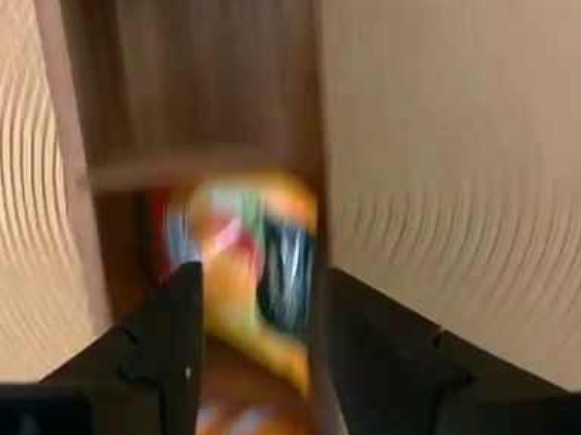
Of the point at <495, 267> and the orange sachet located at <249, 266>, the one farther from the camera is the point at <495, 267>.
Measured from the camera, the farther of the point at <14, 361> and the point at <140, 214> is the point at <14, 361>.
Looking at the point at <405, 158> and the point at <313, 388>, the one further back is the point at <405, 158>.
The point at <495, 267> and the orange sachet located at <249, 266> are 10.0 cm apart.
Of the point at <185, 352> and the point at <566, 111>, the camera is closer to the point at <185, 352>.
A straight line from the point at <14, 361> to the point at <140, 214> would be 13.6 cm long.
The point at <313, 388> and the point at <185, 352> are 8.4 cm apart.
